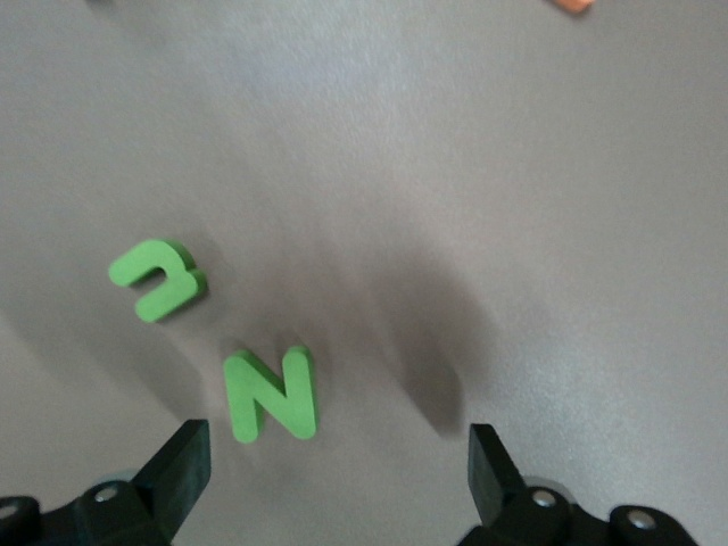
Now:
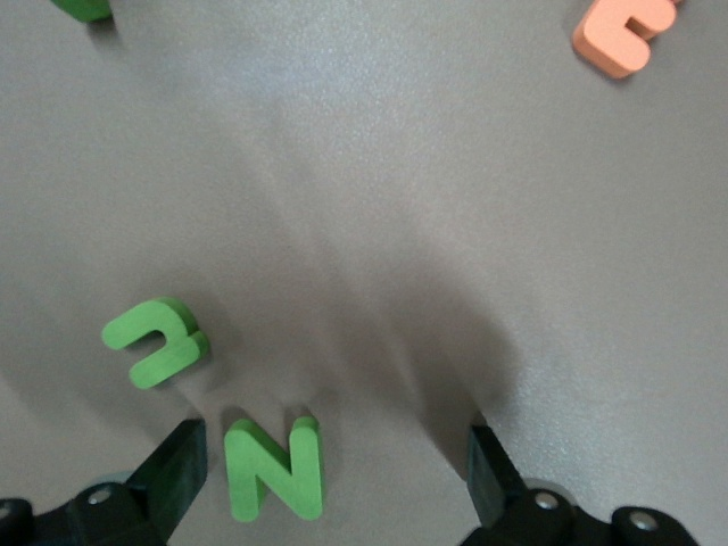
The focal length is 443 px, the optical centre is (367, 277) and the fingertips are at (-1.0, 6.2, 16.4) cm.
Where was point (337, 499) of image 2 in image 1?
[329, 422]
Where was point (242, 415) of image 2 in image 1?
[239, 346]
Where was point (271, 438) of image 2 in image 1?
[266, 366]
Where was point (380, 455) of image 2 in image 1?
[367, 394]
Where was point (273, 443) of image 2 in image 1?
[268, 370]
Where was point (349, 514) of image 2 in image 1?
[342, 437]
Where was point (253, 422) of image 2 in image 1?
[249, 352]
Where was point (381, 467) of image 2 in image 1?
[368, 402]
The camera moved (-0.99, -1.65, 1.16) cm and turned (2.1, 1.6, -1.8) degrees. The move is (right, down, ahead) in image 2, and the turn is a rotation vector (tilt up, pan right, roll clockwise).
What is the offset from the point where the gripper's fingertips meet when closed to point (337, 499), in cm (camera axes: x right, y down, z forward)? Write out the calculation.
In image 1: (329, 422)
Lens distortion: small
Corrected for the turn = (329, 422) rotated by (-2.1, -1.6, 1.8) degrees = (311, 439)
Disparity in y = 439 - 499 = -60 px
Pixels from centre = 439 - 277 = 162 px
Depth = (focal length × move down - pixels from centre × move ahead) / disparity = (443 × (-1.65) - 162 × 1.16) / (-60) = (-730.95 - 187.92) / (-60) = -918.87 / (-60) = 15.3 cm
Right of the camera = (x - centre x) × depth / focal length = (337 - 367) × 15.3 / 443 = -1.0 cm
Down from the camera = (y - centre y) × depth / focal length = (499 - 277) × 15.3 / 443 = 7.7 cm
From the fingertips = (right, down, depth) - fingertips = (-1.0, 7.7, 15.3) - (-1.0, 6.2, 16.4) = (0.0, 1.5, -1.1) cm
Between the fingers? maybe
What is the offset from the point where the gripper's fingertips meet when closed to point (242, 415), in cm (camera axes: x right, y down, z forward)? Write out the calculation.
In image 1: (239, 346)
Lens distortion: small
Corrected for the turn = (239, 346) rotated by (-2.1, -1.6, 1.8) degrees = (222, 359)
Disparity in y = 359 - 415 = -56 px
Pixels from centre = 359 - 277 = 82 px
Depth = (focal length × move down - pixels from centre × move ahead) / disparity = (443 × (-1.65) - 82 × 1.16) / (-56) = (-730.95 - 95.12) / (-56) = -826.07 / (-56) = 14.8 cm
Right of the camera = (x - centre x) × depth / focal length = (242 - 367) × 14.8 / 443 = -4.2 cm
Down from the camera = (y - centre y) × depth / focal length = (415 - 277) × 14.8 / 443 = 4.6 cm
From the fingertips = (right, down, depth) - fingertips = (-4.2, 4.6, 14.8) - (-1.0, 6.2, 16.4) = (-3.2, -1.6, -1.6) cm
Between the fingers? maybe
